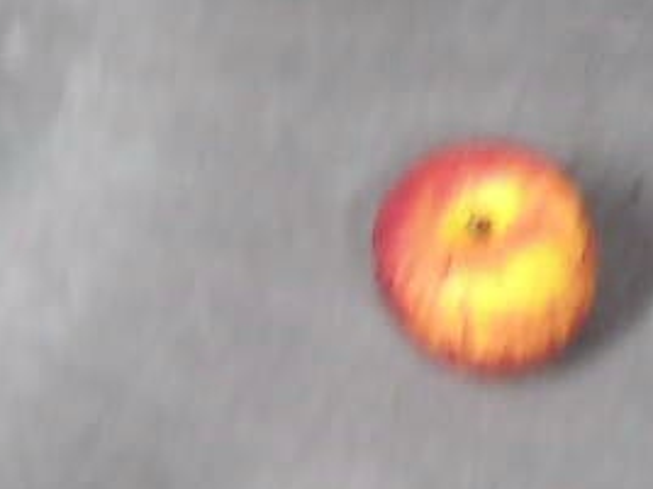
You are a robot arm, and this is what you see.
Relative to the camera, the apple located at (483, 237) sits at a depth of 0.34 metres.
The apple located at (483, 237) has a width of 0.07 metres.
